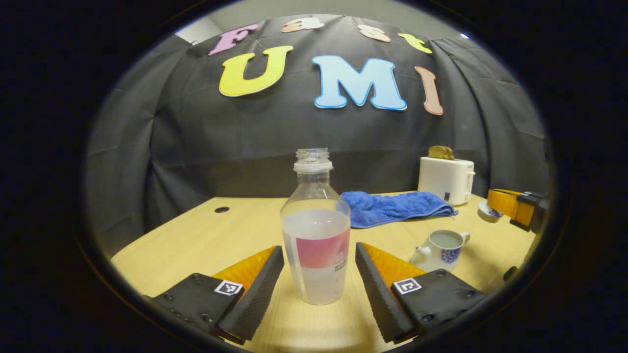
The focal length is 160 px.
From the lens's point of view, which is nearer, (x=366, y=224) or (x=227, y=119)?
(x=366, y=224)

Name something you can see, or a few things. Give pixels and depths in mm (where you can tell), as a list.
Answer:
- table [196, 240]: 254 mm
- teapot [441, 250]
- water bottle [316, 230]
- lid [489, 211]

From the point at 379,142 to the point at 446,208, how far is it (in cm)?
31.9

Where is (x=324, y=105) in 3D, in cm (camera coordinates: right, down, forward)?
(3.0, -26.8, 45.4)

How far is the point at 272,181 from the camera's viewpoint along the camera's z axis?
20.57 inches

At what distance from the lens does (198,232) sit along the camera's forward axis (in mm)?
291

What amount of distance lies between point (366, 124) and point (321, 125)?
0.149 m

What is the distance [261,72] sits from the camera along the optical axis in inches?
16.64

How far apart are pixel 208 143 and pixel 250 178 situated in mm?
233

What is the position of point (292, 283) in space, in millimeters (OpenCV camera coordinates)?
(-32, 175, 182)

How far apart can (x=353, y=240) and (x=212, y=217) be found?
0.391 meters

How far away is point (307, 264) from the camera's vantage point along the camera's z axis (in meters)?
0.106

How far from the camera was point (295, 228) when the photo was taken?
0.104 m

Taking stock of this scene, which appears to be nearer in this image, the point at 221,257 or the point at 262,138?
the point at 221,257

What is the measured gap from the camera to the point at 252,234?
310 millimetres

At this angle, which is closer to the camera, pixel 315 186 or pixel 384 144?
pixel 315 186

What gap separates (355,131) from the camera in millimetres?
476

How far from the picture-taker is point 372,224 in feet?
1.061
